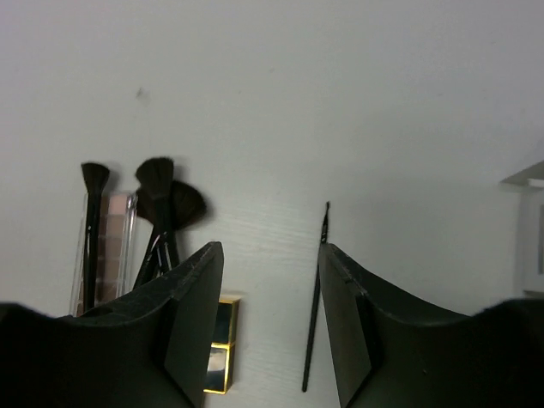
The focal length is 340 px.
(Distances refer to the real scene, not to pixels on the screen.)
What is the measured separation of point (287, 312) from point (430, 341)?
0.863 ft

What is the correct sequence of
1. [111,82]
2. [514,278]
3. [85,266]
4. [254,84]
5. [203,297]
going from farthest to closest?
[111,82] > [254,84] > [85,266] > [514,278] > [203,297]

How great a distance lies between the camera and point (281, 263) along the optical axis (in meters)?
0.305

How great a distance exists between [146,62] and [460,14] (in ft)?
1.070

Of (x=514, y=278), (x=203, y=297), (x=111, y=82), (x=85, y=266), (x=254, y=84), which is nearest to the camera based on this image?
(x=203, y=297)

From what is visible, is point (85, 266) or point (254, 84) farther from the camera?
point (254, 84)

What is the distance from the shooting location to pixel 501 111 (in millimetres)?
304

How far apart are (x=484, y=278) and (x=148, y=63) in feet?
1.275

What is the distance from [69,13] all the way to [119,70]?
112mm

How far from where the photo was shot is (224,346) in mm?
281

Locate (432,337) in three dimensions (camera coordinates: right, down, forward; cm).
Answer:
(2.1, 1.8, 4.4)

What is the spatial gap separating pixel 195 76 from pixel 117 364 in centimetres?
34.5

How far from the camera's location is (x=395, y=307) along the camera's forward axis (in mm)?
75

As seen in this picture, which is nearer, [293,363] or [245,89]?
[293,363]

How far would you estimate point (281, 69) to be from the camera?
0.343 metres

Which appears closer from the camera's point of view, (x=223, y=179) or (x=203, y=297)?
(x=203, y=297)

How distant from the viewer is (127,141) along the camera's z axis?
1.146 ft

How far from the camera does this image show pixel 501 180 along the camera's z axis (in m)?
0.292

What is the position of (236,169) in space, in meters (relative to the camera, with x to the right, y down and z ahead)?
(-0.034, -0.033, 0.327)

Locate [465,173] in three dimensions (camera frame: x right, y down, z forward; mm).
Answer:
(172, -27, 299)

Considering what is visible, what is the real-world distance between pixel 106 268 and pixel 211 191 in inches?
4.84

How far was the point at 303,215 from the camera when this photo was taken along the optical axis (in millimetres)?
311

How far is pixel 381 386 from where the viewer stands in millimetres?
66
